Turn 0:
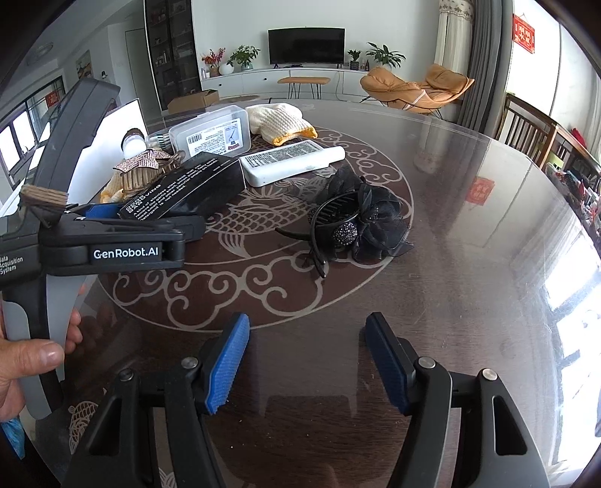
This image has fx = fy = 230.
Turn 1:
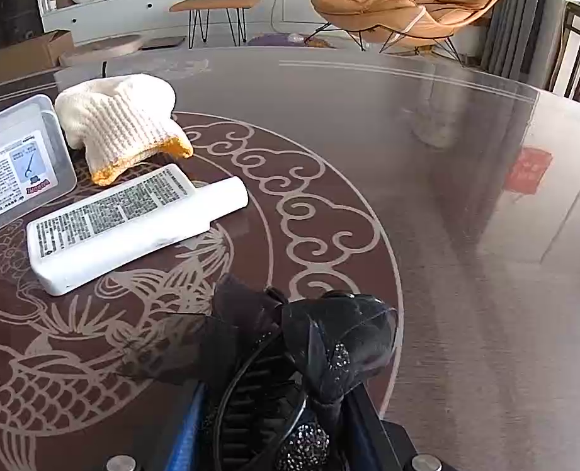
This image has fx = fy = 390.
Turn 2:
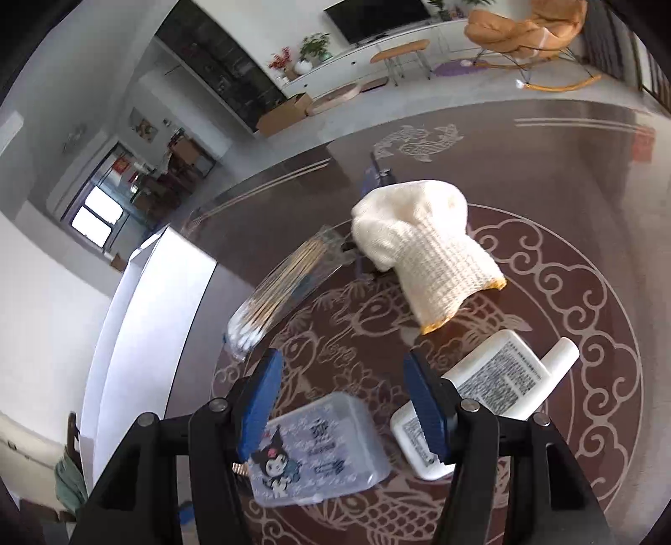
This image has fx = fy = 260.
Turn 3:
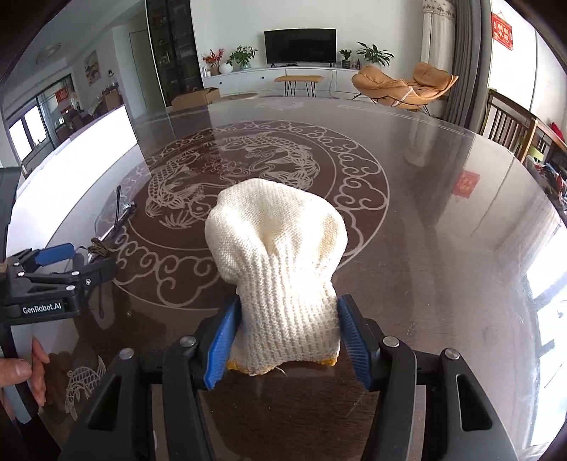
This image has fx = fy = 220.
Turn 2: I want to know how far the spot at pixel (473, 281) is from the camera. 12.5 cm
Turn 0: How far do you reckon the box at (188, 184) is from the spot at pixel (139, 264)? 8.4 cm
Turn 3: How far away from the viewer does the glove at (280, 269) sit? 11.1 cm
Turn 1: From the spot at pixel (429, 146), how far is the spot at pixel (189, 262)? 18.8 cm
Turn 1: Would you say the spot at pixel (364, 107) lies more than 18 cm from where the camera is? Yes
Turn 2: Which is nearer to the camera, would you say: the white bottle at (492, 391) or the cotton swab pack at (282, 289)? The white bottle
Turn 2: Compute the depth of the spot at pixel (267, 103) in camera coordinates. 264.3 cm
